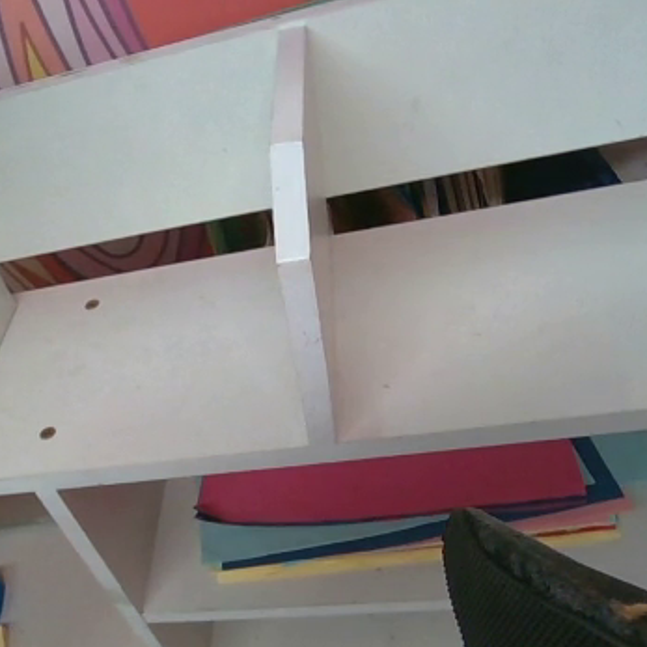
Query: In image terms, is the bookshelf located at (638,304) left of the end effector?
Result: no
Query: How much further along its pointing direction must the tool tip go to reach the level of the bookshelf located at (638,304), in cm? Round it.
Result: 15 cm
